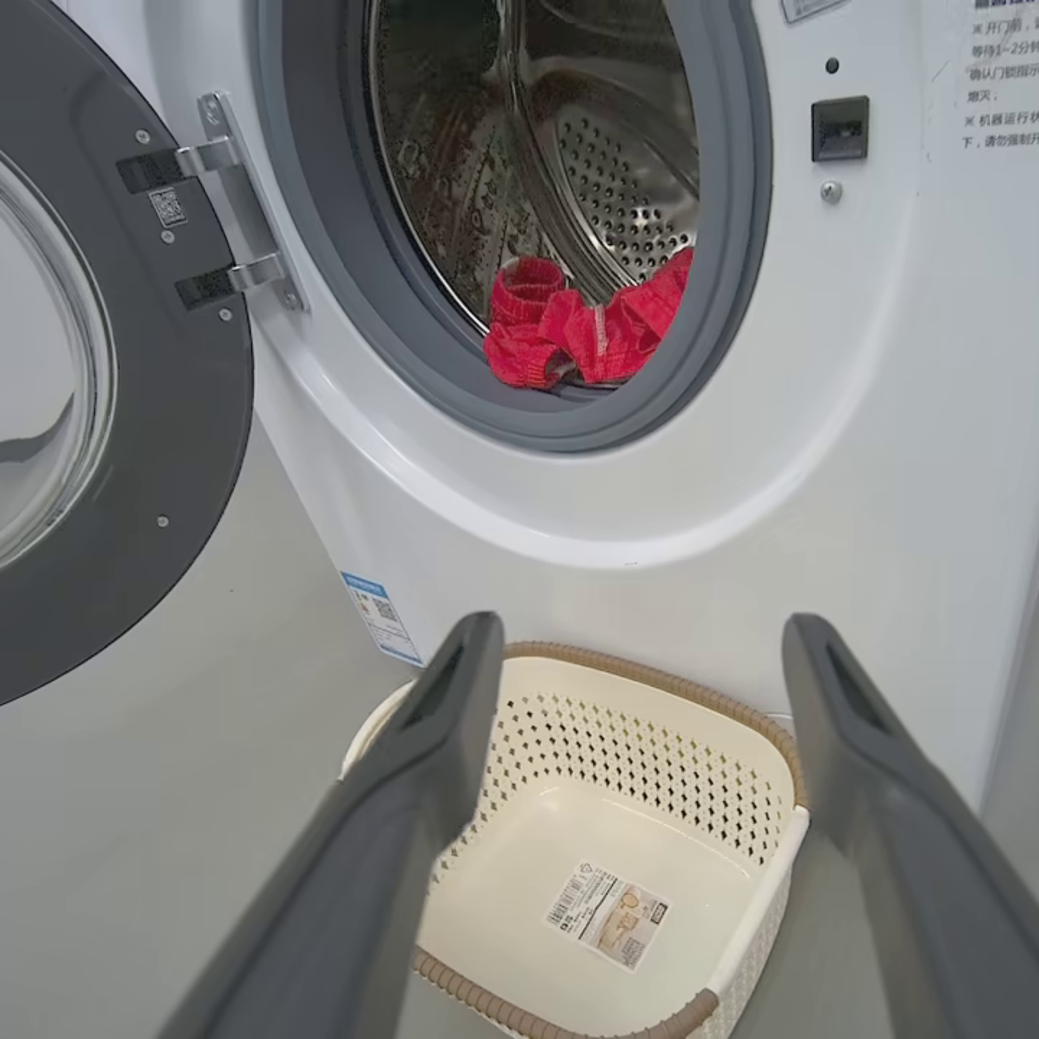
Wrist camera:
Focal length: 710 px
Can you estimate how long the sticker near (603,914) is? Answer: 7.5 centimetres.
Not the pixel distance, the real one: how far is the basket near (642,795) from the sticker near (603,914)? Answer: 9.5 centimetres.
